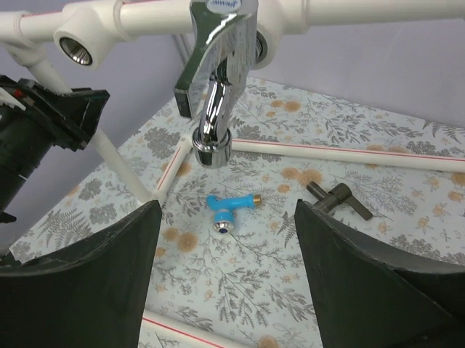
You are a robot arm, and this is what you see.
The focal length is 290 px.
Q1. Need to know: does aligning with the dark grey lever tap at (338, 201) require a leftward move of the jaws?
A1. No.

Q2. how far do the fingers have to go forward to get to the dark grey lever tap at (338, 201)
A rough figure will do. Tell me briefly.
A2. About 0.19 metres.

